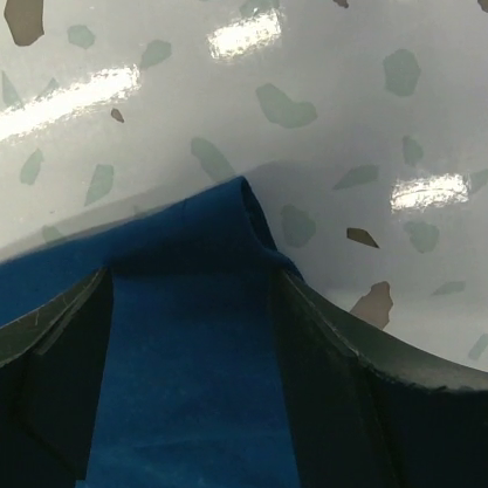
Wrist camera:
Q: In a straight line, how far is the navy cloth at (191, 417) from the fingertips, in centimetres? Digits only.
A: 6.7
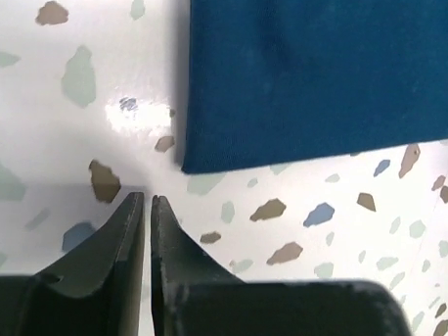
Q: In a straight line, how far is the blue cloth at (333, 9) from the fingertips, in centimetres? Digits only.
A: 10.4
